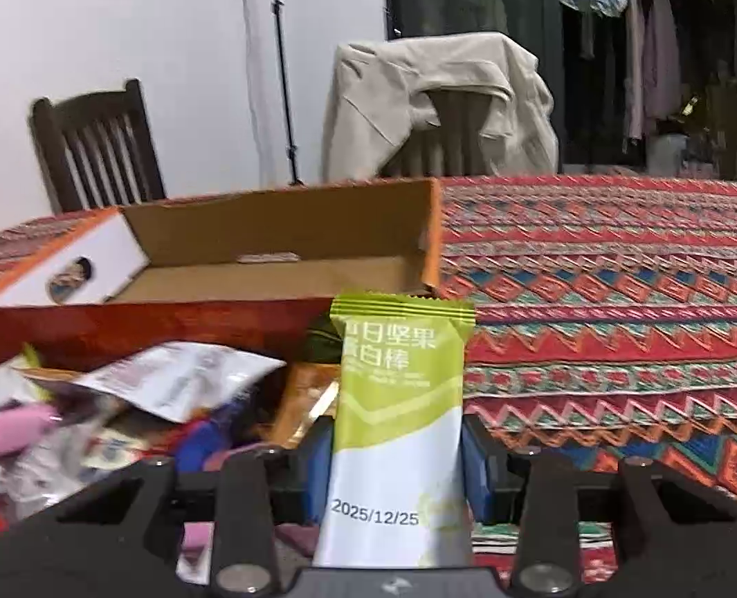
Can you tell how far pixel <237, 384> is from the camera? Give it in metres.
0.214m.

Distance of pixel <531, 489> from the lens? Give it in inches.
3.1in.

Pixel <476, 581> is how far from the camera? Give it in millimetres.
55mm.

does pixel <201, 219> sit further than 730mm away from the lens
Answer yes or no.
No.

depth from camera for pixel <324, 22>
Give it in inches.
67.2in.

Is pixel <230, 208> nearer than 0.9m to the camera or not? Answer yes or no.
Yes.

